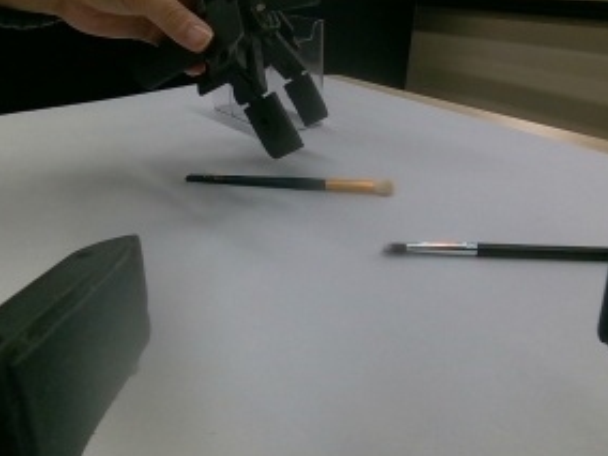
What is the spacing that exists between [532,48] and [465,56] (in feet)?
0.766

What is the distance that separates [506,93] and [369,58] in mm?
576

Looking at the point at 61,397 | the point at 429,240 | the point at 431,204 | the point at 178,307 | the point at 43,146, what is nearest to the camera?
the point at 61,397

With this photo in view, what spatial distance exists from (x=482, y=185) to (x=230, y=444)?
0.849ft

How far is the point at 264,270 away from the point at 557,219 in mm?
193

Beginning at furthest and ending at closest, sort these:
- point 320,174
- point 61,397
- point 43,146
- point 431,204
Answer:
point 43,146
point 320,174
point 431,204
point 61,397

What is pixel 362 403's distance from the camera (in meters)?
0.181

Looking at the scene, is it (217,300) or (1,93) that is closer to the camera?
(217,300)

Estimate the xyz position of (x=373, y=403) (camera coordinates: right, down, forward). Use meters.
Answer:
(0.027, 0.068, 0.180)

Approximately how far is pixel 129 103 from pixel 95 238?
313 mm

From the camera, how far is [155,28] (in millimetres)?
330

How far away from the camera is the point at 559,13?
132.6cm

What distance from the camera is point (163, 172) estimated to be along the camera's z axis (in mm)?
382

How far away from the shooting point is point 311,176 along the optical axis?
365mm

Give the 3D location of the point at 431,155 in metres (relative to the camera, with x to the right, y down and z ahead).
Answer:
(0.110, -0.062, 0.392)

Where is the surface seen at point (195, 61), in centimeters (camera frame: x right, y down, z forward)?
(-7.6, -11.8, 33.1)

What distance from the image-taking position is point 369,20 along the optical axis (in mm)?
1215

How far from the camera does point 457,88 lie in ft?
5.464

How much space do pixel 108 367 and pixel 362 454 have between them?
0.386ft

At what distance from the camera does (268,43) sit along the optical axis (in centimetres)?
34.8

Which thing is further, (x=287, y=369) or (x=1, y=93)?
(x=1, y=93)

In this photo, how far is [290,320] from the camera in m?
0.224

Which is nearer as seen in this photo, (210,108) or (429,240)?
(429,240)
